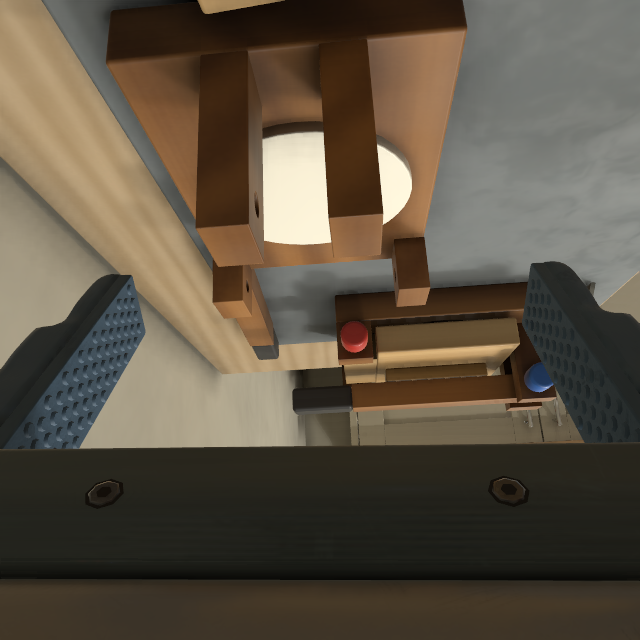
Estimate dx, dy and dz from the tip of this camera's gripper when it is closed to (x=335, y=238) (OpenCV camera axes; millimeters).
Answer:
(3, -23, 41)

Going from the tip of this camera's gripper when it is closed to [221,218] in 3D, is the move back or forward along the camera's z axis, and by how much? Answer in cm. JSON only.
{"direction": "forward", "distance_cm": 3.0}

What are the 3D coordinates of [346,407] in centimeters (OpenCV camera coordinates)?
(2.6, 8.6, 56.0)

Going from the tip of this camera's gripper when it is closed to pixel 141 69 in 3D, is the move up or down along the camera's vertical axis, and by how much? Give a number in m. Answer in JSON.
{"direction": "up", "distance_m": 0.093}

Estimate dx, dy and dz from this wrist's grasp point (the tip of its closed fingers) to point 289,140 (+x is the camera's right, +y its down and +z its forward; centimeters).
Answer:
(-1.7, -7.6, 9.6)

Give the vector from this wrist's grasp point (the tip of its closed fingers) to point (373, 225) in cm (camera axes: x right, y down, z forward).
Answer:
(1.6, -2.7, 3.3)

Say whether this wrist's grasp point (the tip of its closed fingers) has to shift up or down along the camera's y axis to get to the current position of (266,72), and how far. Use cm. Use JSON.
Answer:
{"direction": "up", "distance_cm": 9.3}

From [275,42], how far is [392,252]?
19.6cm

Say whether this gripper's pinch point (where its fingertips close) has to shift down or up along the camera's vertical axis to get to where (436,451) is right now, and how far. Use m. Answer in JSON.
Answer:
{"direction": "down", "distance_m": 0.024}

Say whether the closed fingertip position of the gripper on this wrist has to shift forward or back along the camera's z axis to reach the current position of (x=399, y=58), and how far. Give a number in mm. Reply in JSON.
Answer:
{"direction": "forward", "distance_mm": 60}

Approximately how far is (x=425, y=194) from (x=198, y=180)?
0.161 meters

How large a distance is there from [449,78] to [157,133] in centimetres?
13.2

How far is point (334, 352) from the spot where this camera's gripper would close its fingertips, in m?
0.595

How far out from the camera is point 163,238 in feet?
1.418

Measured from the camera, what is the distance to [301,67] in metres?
0.226

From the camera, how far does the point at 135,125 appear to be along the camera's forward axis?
296mm

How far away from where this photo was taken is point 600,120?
1.017 feet

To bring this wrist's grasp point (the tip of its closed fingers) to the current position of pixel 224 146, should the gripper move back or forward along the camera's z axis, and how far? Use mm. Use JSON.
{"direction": "forward", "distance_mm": 39}

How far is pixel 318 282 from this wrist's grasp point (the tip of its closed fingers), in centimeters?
34.4

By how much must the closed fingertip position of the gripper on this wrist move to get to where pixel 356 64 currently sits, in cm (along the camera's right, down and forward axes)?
(1.1, -8.9, 4.6)
